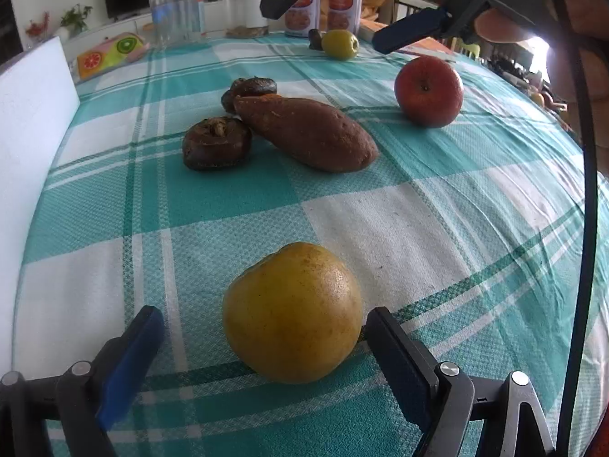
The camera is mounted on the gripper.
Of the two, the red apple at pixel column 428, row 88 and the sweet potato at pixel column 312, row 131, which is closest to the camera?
The sweet potato
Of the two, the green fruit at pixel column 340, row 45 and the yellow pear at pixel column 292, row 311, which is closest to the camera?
The yellow pear
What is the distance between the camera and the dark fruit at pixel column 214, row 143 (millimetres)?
156 millimeters
